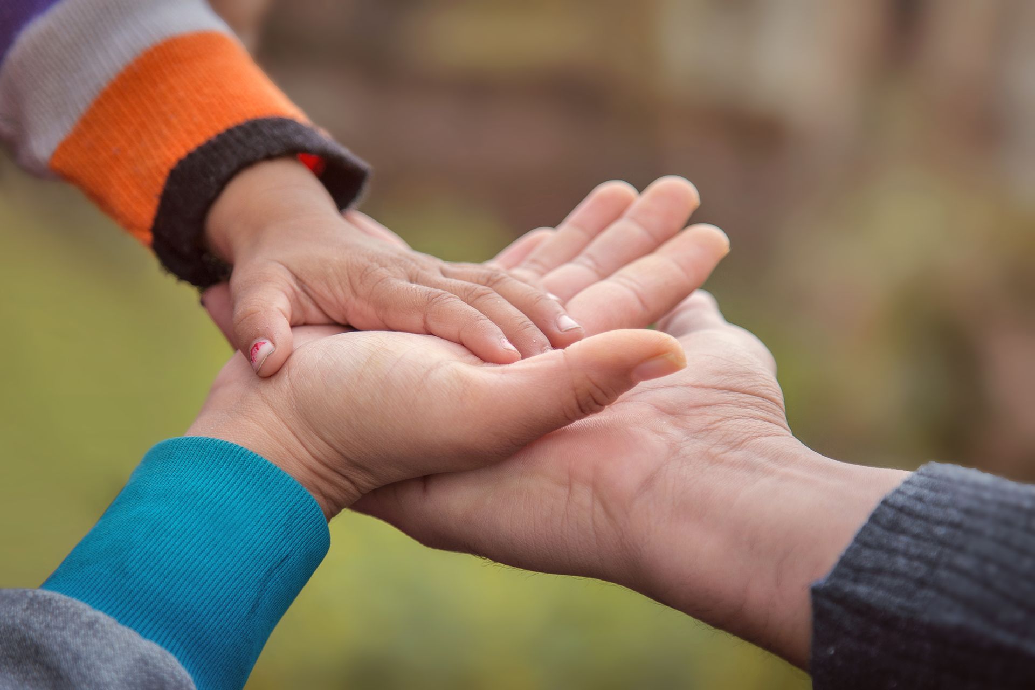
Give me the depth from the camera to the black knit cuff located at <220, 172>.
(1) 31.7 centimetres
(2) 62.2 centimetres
1
